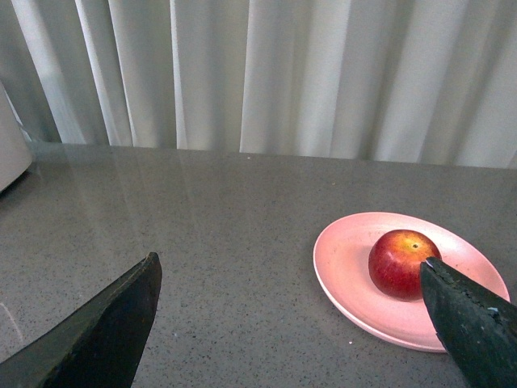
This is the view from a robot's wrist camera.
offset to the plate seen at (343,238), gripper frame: Right by 0.117 m, down by 0.216 m, forward by 0.302 m.
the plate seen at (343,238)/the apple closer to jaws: The apple.
